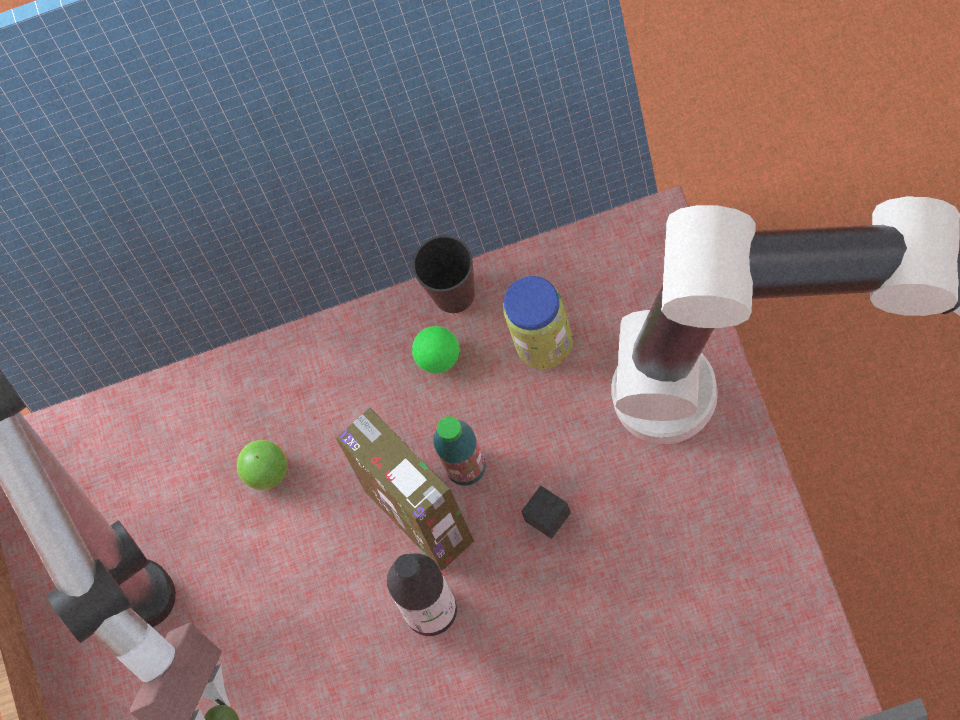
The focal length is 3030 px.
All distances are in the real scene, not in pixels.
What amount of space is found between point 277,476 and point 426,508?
1.002 ft

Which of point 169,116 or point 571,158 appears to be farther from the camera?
point 571,158

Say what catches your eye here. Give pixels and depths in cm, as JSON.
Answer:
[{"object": "bottle", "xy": [459, 451], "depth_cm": 384.0}, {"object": "box", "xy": [405, 488], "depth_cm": 372.5}]

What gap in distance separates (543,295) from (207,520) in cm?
54.0

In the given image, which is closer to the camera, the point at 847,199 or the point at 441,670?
the point at 441,670

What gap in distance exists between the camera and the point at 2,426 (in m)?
3.364

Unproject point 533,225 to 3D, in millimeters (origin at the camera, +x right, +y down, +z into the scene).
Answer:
(83, -208, 4695)

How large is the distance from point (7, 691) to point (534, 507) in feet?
2.306

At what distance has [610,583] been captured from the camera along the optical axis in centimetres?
387.3

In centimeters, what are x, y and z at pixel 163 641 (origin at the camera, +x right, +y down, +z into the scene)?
(-36.6, 32.6, 350.5)

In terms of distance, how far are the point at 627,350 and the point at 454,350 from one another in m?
0.262

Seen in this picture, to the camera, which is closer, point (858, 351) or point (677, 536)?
point (677, 536)

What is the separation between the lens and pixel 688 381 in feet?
12.487

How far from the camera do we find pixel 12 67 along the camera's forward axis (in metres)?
3.796

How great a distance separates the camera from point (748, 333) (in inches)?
187.36

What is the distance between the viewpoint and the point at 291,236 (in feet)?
14.658

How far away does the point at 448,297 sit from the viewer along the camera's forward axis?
12.996 feet

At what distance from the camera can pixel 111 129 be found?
401.5cm
